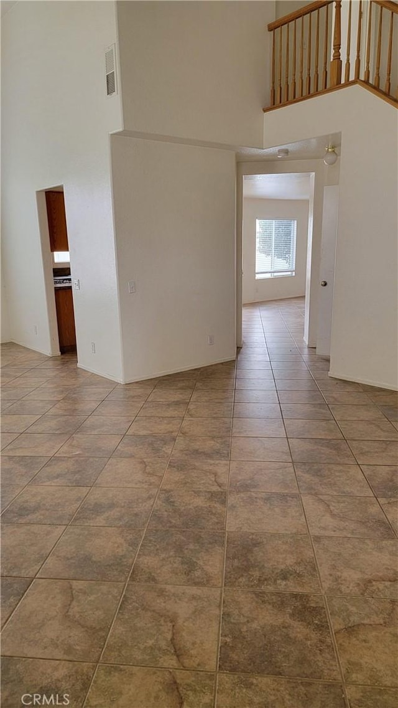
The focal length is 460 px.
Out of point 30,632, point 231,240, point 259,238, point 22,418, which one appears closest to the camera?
point 30,632

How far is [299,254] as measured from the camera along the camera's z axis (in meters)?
12.5

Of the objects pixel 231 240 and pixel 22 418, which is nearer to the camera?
pixel 22 418

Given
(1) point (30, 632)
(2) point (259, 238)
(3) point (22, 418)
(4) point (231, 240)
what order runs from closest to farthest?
(1) point (30, 632) → (3) point (22, 418) → (4) point (231, 240) → (2) point (259, 238)

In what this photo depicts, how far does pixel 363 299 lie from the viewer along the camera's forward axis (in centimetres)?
478

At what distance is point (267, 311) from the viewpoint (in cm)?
1029

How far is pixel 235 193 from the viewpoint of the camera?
568cm

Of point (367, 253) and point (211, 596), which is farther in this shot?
point (367, 253)

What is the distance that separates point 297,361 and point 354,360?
1032 millimetres

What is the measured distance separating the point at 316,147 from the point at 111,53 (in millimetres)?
2570

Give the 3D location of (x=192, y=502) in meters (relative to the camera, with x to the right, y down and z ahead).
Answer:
(-0.04, 0.89, 2.78)

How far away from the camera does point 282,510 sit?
2670 millimetres

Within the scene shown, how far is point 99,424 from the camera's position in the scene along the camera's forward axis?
13.2 feet

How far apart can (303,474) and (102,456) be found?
1455 millimetres

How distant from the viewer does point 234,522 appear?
257 cm

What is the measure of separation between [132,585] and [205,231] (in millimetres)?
4153

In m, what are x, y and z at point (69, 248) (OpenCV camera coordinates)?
(-1.54, -1.26, 5.51)

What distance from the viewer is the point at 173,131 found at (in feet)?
15.3

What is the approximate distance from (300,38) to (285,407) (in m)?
4.77

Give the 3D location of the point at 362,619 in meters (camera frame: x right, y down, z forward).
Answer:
(0.67, 1.08, 1.88)

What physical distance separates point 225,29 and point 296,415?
411 cm

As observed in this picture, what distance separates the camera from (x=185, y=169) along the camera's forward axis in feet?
16.7

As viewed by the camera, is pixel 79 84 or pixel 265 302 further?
pixel 265 302
